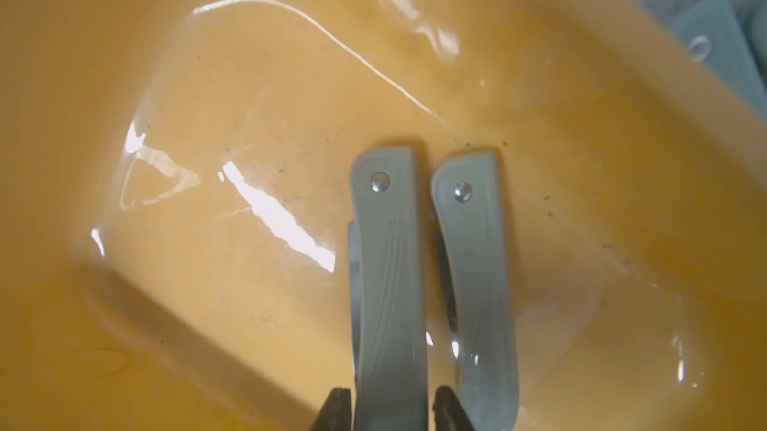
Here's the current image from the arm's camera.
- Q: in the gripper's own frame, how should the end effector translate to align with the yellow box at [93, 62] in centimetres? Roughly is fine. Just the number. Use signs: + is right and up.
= [-9, 8]
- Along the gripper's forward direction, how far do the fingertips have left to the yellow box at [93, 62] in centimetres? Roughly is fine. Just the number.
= 4
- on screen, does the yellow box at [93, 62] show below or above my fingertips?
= above
